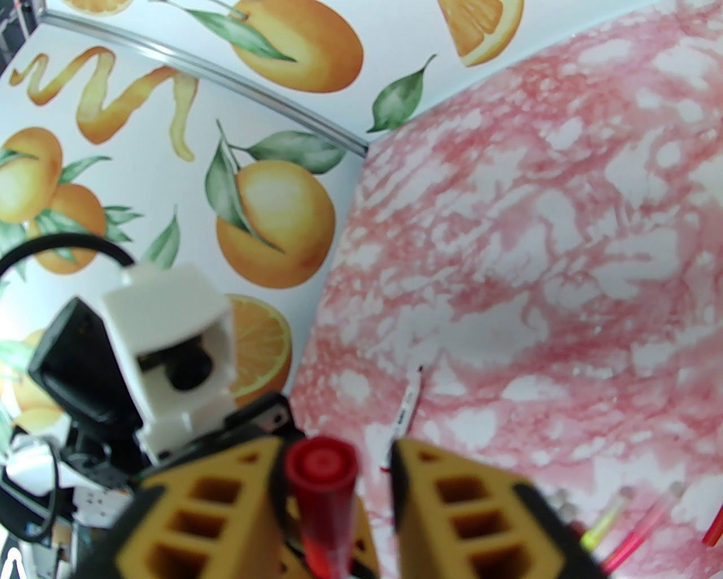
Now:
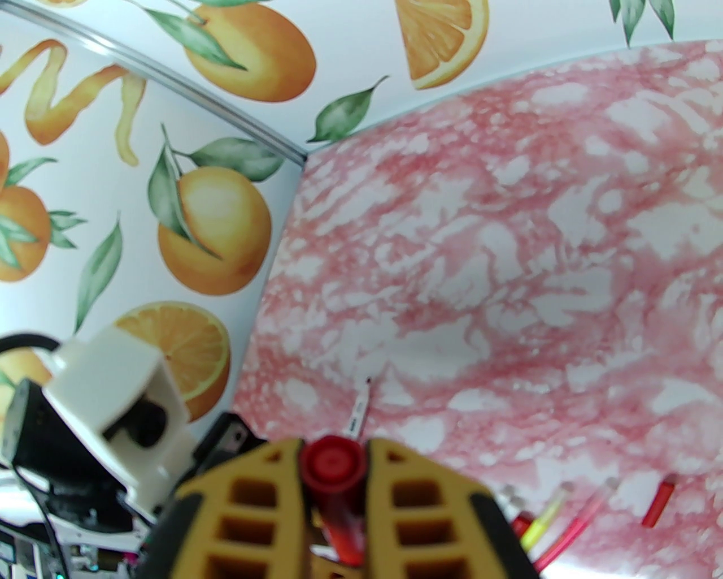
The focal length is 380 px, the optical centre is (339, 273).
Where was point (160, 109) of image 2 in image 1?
[214, 106]
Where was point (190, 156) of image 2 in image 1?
[247, 150]
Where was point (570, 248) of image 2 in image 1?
[631, 209]
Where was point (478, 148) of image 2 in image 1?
[530, 116]
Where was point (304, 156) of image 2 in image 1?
[365, 147]
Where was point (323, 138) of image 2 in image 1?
[382, 127]
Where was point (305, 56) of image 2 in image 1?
[351, 42]
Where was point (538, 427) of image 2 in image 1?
[598, 419]
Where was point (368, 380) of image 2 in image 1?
[420, 368]
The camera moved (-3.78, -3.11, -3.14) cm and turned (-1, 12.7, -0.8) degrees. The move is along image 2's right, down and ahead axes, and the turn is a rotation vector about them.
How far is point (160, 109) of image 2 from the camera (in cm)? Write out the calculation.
In image 1: (214, 106)
Lens distortion: too large to triangulate
Depth by eye ~ 67.9 cm
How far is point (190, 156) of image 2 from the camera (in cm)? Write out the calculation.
In image 1: (247, 150)
Lens distortion: too large to triangulate
Depth by eye ~ 73.1 cm
